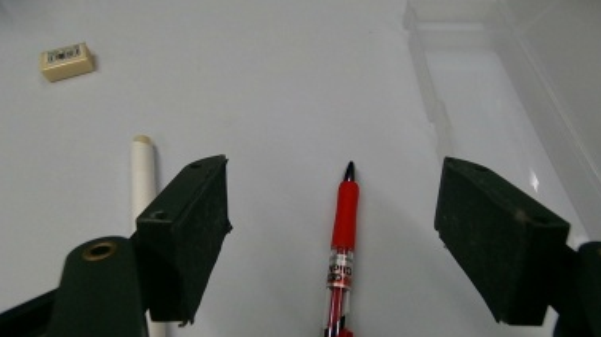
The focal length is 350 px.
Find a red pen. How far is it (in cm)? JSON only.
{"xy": [344, 220], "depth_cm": 17.6}
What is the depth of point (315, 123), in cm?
22.8
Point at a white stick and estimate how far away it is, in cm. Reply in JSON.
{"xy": [143, 172], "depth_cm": 19.8}
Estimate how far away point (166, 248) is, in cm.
6.6
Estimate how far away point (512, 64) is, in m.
0.255
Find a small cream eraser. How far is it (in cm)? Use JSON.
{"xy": [65, 61], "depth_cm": 25.2}
